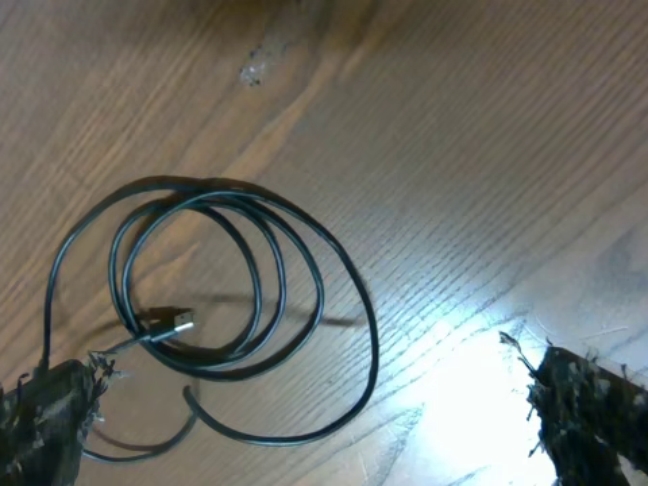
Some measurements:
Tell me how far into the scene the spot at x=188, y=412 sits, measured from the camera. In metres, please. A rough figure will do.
I'd say 0.32 m.
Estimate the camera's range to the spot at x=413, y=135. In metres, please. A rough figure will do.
Estimated at 0.26 m.
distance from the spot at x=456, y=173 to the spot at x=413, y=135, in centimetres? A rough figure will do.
3 cm
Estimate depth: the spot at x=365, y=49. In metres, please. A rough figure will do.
0.25 m from the camera.
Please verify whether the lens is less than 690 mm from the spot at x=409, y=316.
yes
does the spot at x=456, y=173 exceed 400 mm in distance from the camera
no
